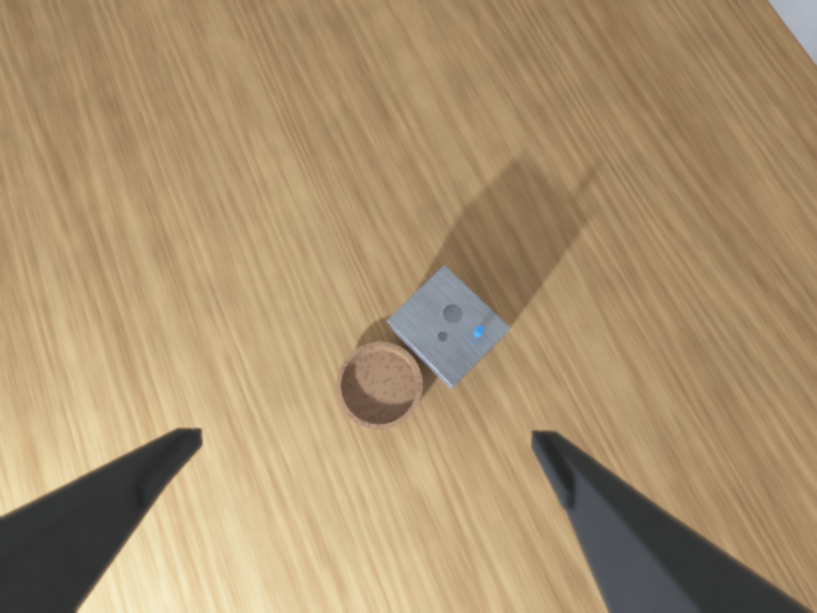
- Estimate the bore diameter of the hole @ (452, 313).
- Approx. 0.017 m
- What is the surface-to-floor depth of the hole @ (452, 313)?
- Approx. 0.008 m
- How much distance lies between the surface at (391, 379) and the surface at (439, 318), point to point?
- Approx. 0.089 m
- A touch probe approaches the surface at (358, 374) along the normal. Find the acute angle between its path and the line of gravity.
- Approx. 0°
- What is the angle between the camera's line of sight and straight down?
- Approx. 13°
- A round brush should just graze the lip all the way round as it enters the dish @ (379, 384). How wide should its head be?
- Approx. 0.073 m
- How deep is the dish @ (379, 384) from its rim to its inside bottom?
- Approx. 0.012 m
